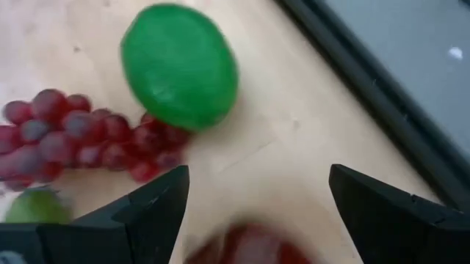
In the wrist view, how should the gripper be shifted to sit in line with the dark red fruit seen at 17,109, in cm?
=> left 15.0 cm, up 1.7 cm
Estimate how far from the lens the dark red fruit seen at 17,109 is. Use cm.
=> 15.0 cm
